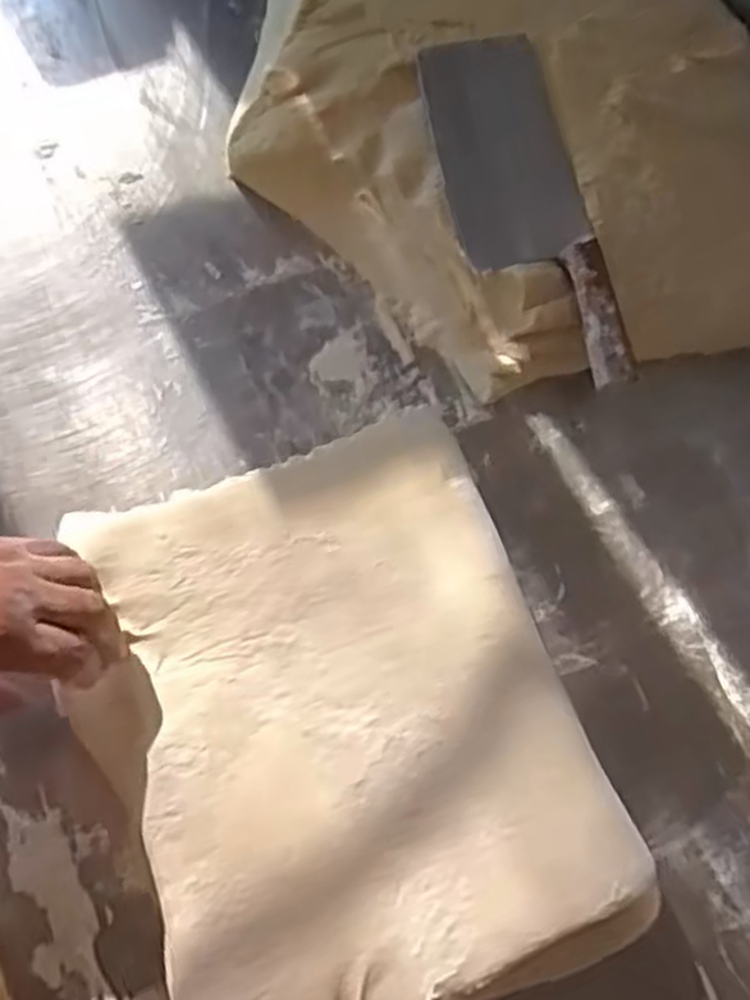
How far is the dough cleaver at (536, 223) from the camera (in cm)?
69.7
